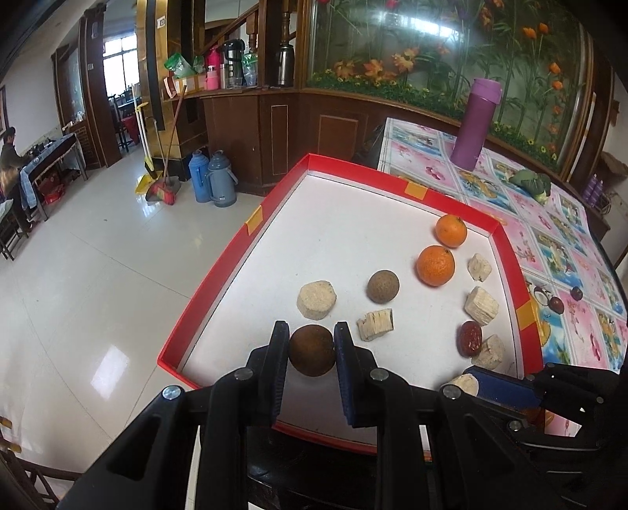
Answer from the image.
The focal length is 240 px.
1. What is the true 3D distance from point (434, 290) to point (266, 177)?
60.7 in.
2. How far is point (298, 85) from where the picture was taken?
44.8 in.
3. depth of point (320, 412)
4.7 in.
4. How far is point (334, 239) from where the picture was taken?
8.3 in.
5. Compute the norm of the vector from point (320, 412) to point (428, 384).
2.9 in.
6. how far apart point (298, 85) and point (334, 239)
55.1 in.
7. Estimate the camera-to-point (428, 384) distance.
5.3 in.
